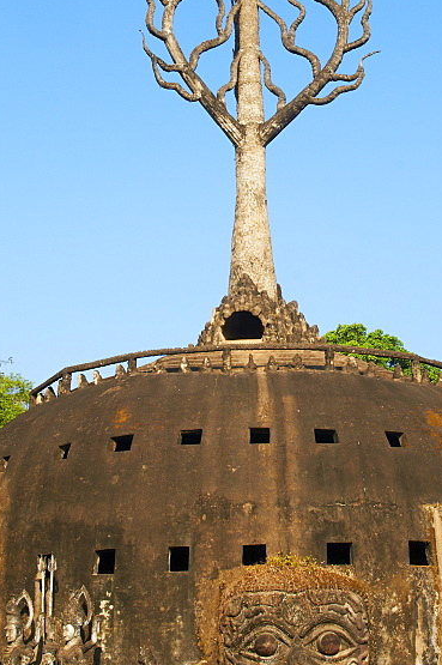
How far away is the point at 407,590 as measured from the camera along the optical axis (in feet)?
82.5

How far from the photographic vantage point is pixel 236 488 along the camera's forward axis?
2537cm

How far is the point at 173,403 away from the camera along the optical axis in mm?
27418

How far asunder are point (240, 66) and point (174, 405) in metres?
14.9

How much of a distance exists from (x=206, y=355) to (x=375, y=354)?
417 centimetres

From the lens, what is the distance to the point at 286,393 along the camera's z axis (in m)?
27.2

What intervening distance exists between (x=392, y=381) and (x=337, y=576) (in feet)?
20.2

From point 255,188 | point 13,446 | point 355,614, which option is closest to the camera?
point 355,614

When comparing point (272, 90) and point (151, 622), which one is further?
point (272, 90)

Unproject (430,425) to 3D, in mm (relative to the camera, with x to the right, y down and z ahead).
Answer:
(4814, 2143, 27643)

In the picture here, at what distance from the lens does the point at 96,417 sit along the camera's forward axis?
28037 mm

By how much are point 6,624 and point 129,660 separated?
320 cm

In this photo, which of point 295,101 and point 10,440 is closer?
point 10,440

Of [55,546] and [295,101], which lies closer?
[55,546]

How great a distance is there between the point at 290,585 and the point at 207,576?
1.76 m

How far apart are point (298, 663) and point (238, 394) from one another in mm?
6196

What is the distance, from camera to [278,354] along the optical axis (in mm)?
29934

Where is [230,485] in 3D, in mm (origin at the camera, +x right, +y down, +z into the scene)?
(208, 3192, 25421)

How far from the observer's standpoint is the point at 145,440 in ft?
87.7

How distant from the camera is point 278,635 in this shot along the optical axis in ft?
77.9

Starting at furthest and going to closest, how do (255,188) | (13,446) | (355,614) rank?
(255,188), (13,446), (355,614)

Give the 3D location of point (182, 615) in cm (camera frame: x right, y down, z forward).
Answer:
(-76, 565, 2463)

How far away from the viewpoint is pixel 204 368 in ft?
93.9
